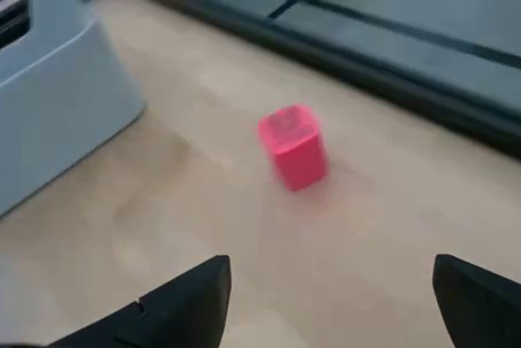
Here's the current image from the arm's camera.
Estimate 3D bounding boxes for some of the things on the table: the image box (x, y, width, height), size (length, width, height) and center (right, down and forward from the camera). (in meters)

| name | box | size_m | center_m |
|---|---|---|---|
| pink block | [258, 105, 70, 86] | [0.036, 0.035, 0.038] | [0.023, -0.014, 0.236] |

